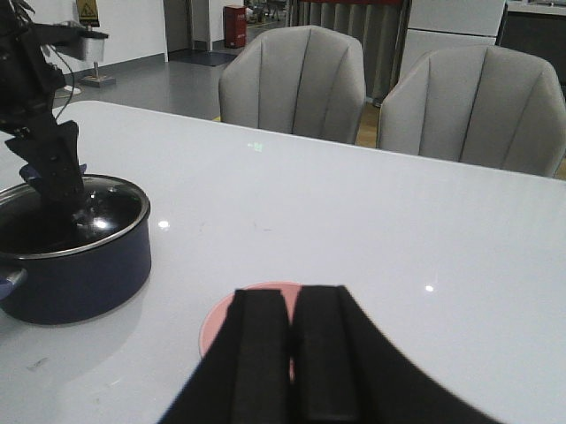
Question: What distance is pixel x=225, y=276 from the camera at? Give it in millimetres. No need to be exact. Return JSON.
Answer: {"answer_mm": 521}

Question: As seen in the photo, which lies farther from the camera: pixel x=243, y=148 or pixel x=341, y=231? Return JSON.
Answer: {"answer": "pixel x=243, y=148"}

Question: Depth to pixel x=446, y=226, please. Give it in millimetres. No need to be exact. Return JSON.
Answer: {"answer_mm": 638}

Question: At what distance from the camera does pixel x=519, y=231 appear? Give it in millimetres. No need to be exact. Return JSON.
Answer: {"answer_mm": 631}

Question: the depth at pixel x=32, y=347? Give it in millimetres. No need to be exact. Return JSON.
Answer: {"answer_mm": 422}

